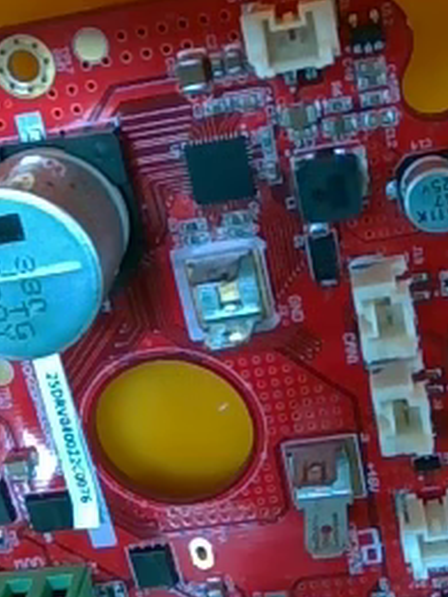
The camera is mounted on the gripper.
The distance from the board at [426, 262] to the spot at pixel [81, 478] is 5 cm.
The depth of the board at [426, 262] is 10 cm.
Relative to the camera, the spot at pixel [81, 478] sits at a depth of 11 cm.
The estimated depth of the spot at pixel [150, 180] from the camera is 10 cm.
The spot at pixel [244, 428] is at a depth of 11 cm.
